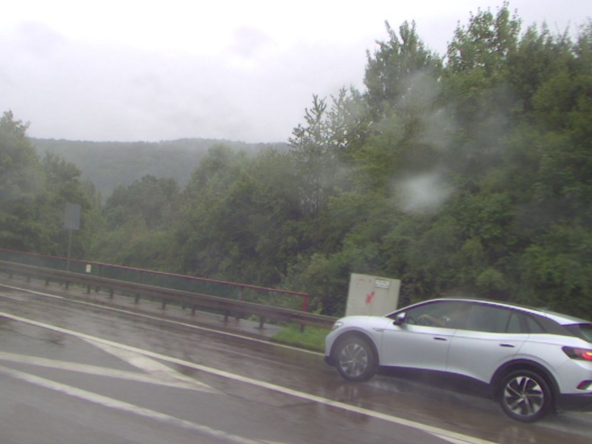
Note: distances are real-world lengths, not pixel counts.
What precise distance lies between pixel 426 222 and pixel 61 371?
46.6 ft

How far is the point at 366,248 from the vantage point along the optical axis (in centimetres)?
2096

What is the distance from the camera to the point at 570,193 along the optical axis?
16.8 meters

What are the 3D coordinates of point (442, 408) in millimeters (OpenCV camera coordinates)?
(2169, 2670, 9283)

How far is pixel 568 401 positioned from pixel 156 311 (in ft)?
43.5

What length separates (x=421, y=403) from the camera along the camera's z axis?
9559mm

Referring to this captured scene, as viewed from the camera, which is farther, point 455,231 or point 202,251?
point 202,251

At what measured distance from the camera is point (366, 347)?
408 inches

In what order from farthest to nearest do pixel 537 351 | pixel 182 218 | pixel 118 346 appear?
pixel 182 218
pixel 118 346
pixel 537 351

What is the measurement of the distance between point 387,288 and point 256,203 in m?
44.6

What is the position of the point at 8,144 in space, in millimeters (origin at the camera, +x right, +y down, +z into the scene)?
(-16488, -4275, 36274)

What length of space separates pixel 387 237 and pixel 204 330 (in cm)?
740

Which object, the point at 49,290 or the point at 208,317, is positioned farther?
the point at 49,290

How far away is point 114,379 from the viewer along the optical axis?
7.85m

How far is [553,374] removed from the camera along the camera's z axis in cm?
876

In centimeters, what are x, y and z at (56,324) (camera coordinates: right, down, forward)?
(-509, 210, 1318)

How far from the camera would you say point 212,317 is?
1886 centimetres

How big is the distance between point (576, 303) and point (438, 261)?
410 cm

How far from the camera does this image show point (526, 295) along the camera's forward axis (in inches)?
653

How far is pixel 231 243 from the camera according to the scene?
6541cm

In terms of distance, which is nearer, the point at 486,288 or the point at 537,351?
the point at 537,351

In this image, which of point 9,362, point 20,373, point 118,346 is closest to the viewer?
point 20,373

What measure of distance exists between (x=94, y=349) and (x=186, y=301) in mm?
8411
